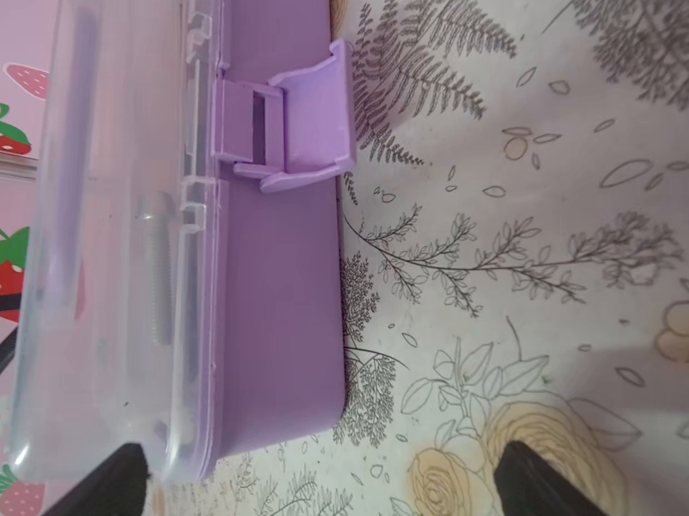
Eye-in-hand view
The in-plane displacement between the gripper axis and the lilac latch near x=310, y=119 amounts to 0 cm to the left and 6 cm up.
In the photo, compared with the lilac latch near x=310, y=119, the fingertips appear lower.
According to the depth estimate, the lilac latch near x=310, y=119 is 16 cm from the camera.
